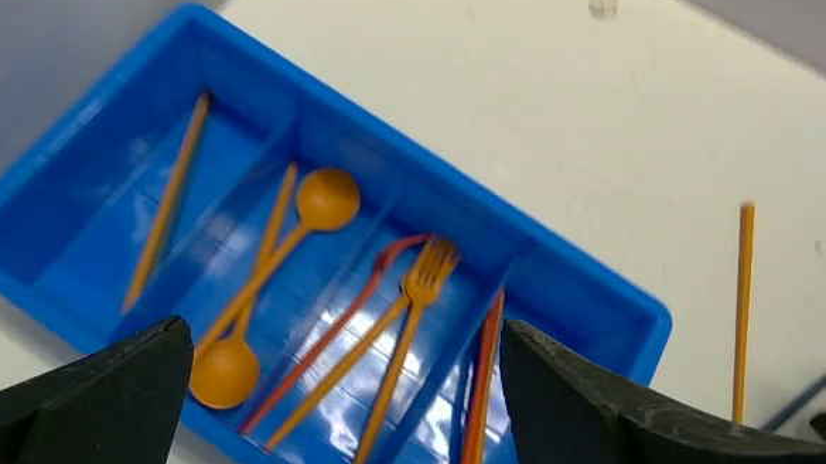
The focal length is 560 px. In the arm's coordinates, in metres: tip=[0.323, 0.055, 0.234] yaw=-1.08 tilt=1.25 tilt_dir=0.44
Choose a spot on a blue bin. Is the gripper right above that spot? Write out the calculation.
Blue bin: at (54, 235)
Going straight down, the gripper lands at: (300, 413)
Gap right in the picture ~ -0.157 m
Gap up in the picture ~ 0.100 m
Picture right, in the arm's axes = (cos(yaw), sin(yaw)) = (cos(-1.08), sin(-1.08)) = (0.471, -0.882)
Picture up, in the arm's axes = (-sin(yaw), cos(yaw)) = (0.882, 0.471)
Move = gap right * picture right + gap up * picture up = -0.157 * (0.471, -0.882) + 0.100 * (0.882, 0.471) = (0.014, 0.186) m
Goal = tip + move = (0.323, 0.055) + (0.014, 0.186) = (0.337, 0.241) m
Length of the move = sqrt(0.014**2 + 0.186**2) = 0.187 m
Lined up (within 0.02 m)? 0.187 >= 0.02, so no
